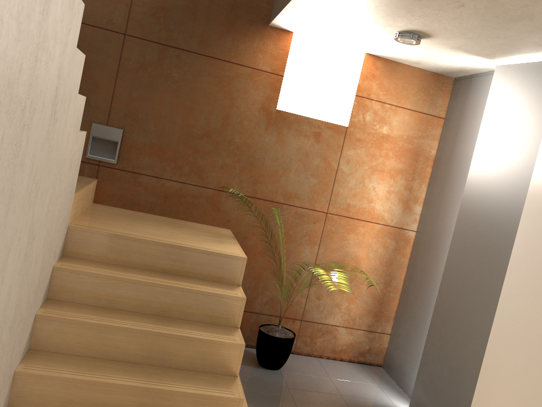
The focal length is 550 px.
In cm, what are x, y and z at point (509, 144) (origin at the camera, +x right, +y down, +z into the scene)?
(151, -37, 344)

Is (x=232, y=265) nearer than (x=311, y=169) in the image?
Yes

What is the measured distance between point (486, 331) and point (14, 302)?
2647 millimetres

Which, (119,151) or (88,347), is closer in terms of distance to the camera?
(88,347)

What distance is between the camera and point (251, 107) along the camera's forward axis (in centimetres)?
424

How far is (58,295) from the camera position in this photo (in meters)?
2.94

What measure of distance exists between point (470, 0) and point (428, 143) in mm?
1943

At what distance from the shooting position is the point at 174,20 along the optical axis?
160 inches

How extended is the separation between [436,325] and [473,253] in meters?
0.58

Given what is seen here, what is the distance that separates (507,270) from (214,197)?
7.23ft

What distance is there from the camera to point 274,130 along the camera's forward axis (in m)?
4.29

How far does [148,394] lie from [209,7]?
2.79m

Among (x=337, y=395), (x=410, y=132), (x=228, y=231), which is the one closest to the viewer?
(x=337, y=395)

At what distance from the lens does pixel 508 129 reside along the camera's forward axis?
3476 mm

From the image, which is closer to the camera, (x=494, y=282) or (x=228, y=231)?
(x=494, y=282)

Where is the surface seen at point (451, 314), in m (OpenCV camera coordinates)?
(1.22, 0.75, 3.66)

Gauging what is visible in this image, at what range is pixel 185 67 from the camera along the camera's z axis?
4114mm

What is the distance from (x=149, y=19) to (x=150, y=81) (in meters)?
0.44

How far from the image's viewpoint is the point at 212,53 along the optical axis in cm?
414

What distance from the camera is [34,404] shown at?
249 centimetres

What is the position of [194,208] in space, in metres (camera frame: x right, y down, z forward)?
(-0.59, 0.04, 4.26)

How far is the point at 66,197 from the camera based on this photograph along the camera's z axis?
2874 mm

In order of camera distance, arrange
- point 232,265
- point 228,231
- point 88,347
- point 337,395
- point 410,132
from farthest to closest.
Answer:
point 410,132 > point 228,231 > point 337,395 > point 232,265 > point 88,347
